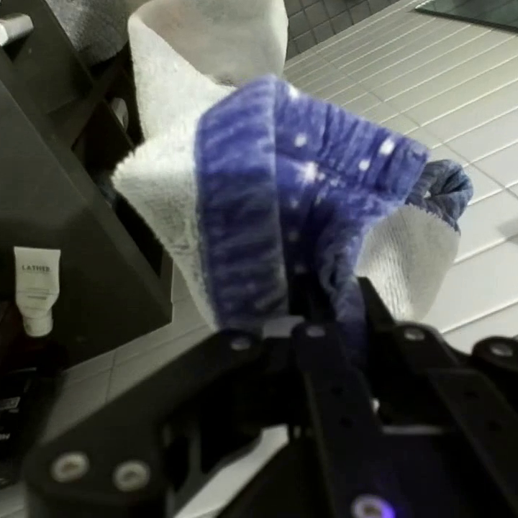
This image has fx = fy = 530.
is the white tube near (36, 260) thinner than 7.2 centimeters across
Yes
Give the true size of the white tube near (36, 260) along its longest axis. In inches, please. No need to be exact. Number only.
4
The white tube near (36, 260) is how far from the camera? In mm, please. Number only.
552
